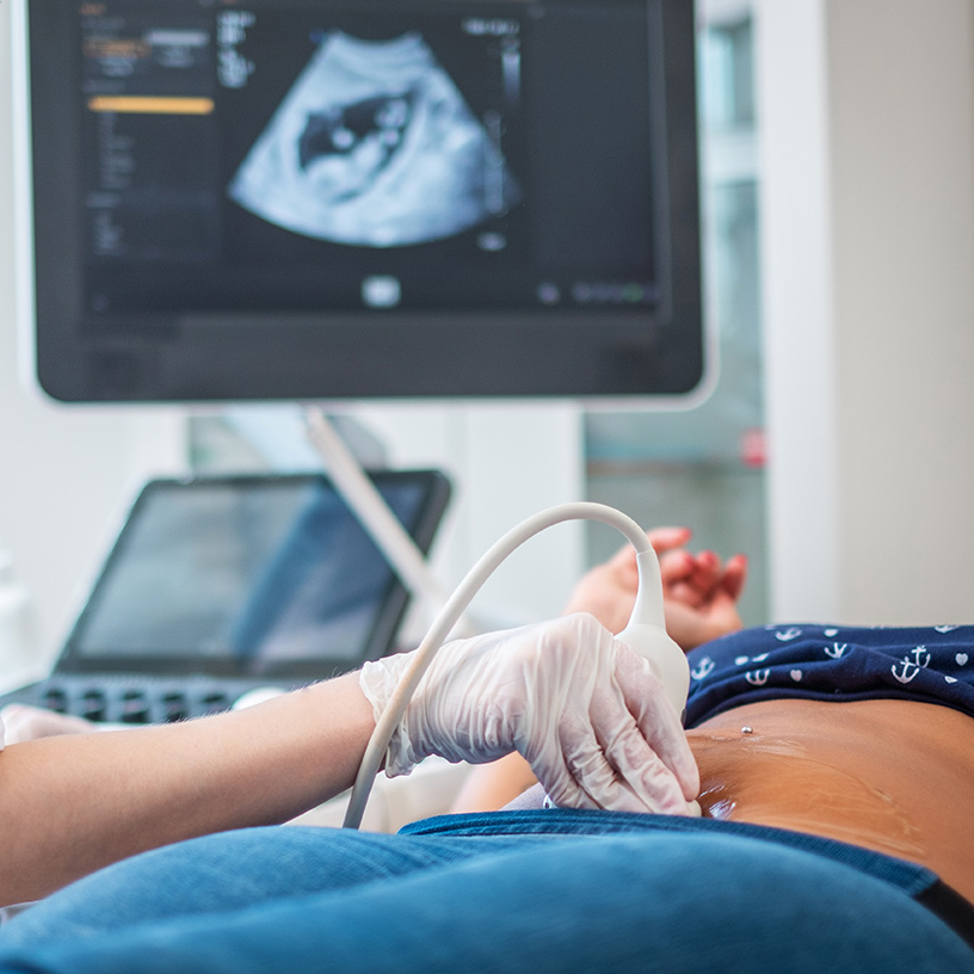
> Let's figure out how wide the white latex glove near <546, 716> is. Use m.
0.09 m
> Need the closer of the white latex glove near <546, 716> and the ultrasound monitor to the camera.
The white latex glove
